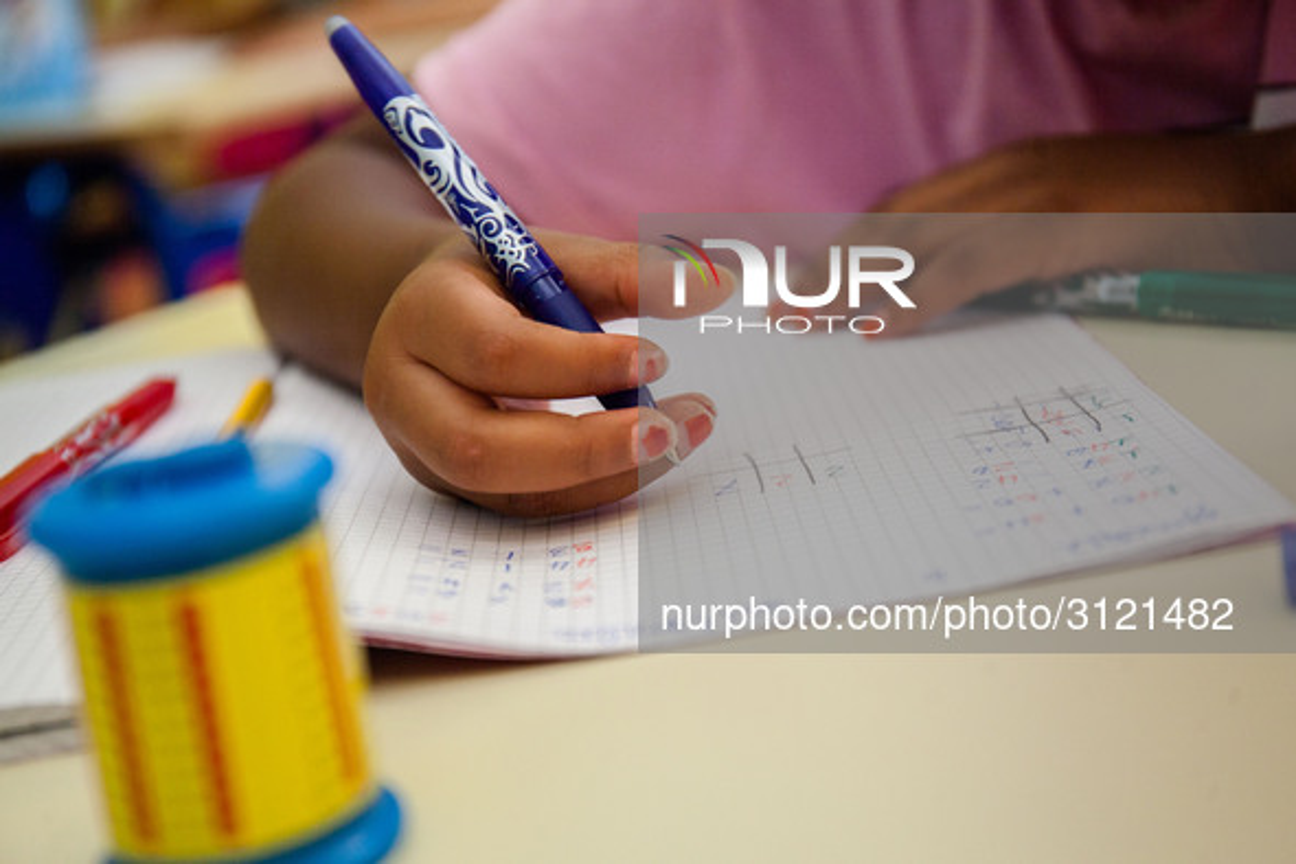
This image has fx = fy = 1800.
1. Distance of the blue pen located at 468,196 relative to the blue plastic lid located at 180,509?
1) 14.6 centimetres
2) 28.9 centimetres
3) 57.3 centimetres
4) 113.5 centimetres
1) 14.6 centimetres
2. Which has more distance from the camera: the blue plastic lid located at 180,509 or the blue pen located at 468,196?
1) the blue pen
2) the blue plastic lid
1) the blue pen
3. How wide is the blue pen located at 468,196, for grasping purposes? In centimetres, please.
1.1 centimetres.
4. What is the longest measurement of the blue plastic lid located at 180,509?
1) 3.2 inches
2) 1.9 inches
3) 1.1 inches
2) 1.9 inches
